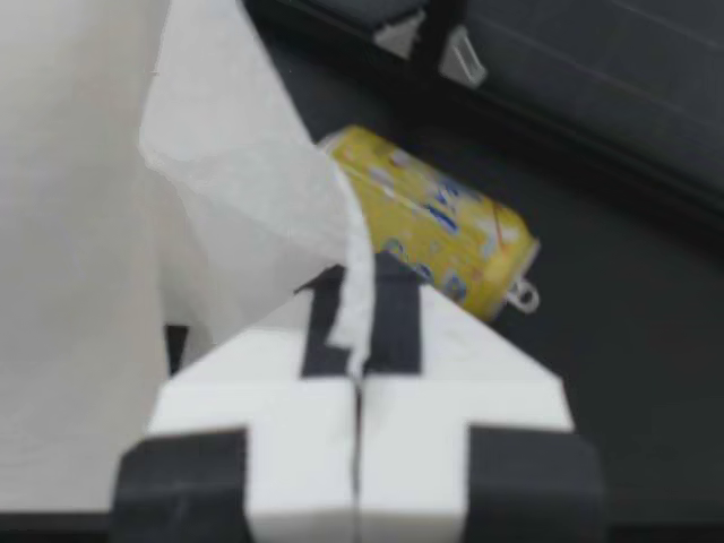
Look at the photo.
i need the depth for the point at (533, 285)
Tell me briefly.
41.1 centimetres from the camera.
How far off is the point at (533, 285) from the can at pixel (436, 221)? Tell me briefly.
Around 9.5 centimetres, point to point.
I'm trying to tell which is farther from the camera, the can at pixel (436, 221) or the point at (588, 232). Tell me briefly.
It's the point at (588, 232).
Report the point-to-point distance between the point at (707, 112) and the point at (588, 232). Tell me briefly.
About 11.6 centimetres, straight-line.
I'd like the distance from the camera to the point at (668, 321). Tell me briefly.
About 41.1 centimetres.
How far apart, point to point, are the point at (668, 321) and the point at (620, 384)? Tell me briefly.
They're about 6.0 centimetres apart.
In terms of distance from the camera, does the point at (519, 233) exceed the point at (561, 181)? Write 1 for yes and 0 for no.
0
For this image, is the camera closer to the point at (620, 384) or not, when compared with the point at (707, 112)? Write 1 for yes and 0 for no.
1
